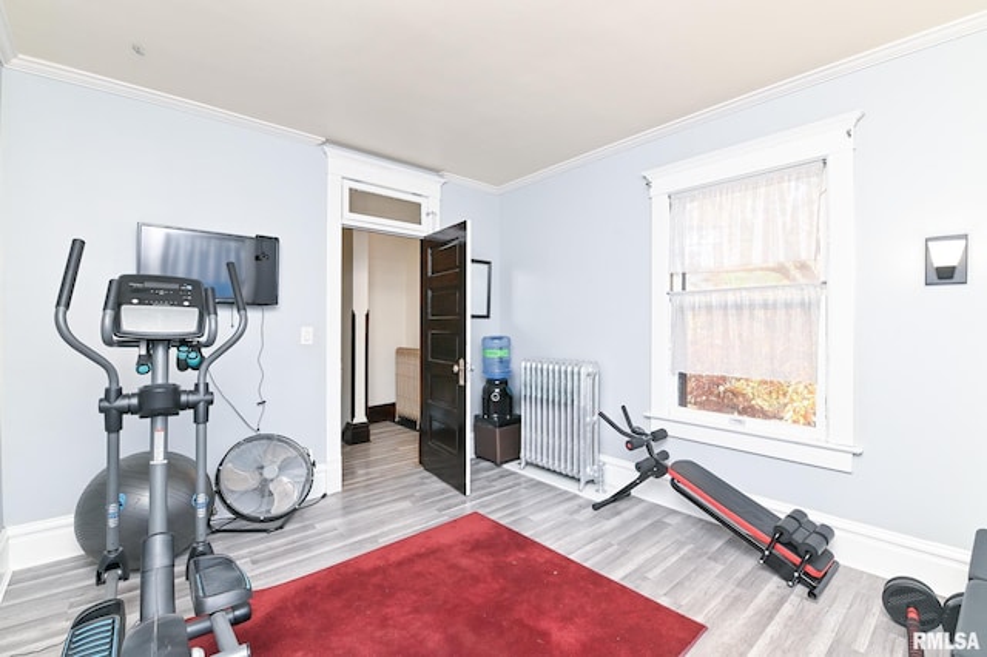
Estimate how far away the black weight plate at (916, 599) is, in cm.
185.7
